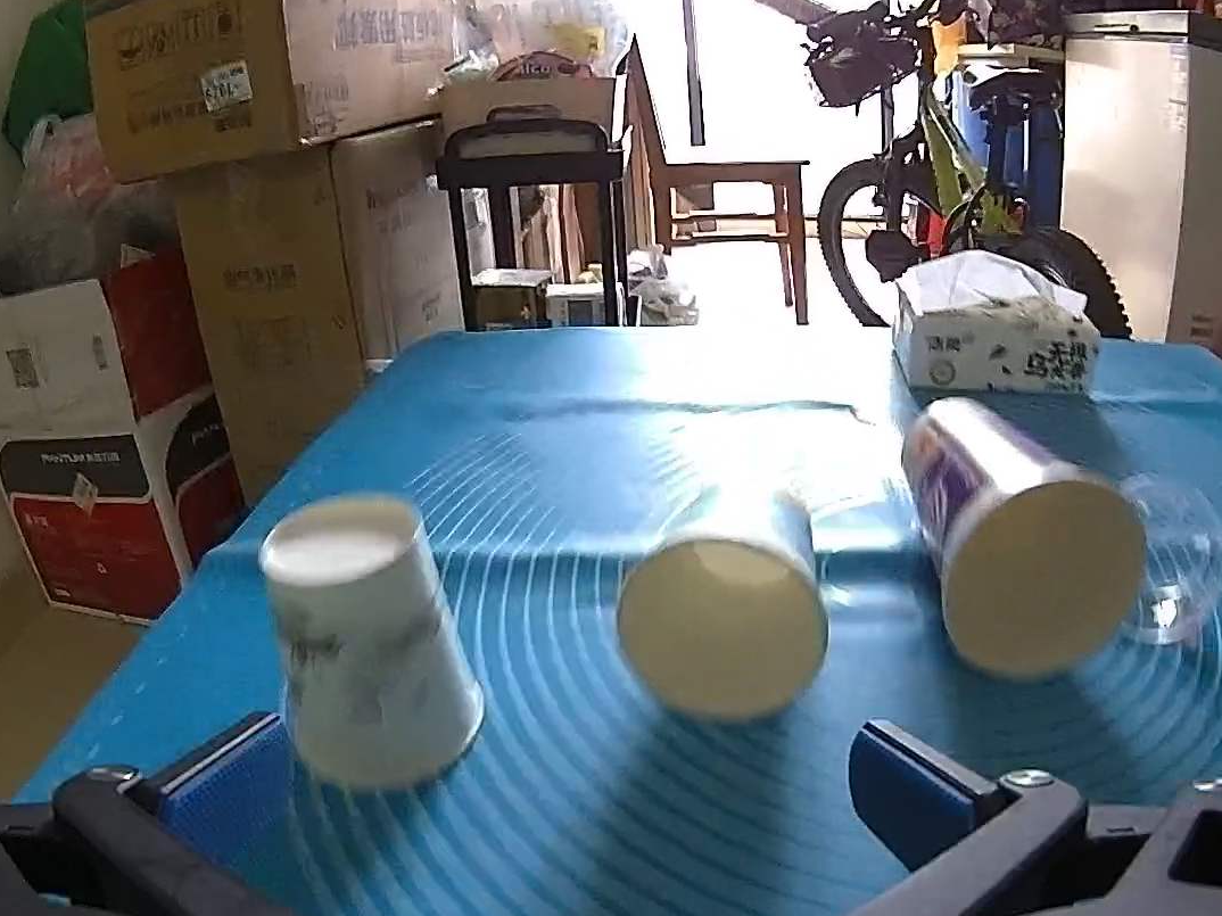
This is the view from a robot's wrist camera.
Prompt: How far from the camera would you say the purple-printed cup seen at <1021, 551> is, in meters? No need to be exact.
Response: 0.26

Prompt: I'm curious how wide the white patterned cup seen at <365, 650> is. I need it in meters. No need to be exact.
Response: 0.06

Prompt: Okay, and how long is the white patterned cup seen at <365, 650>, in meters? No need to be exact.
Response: 0.10

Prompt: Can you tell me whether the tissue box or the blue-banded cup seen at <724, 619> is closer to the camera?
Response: blue-banded cup

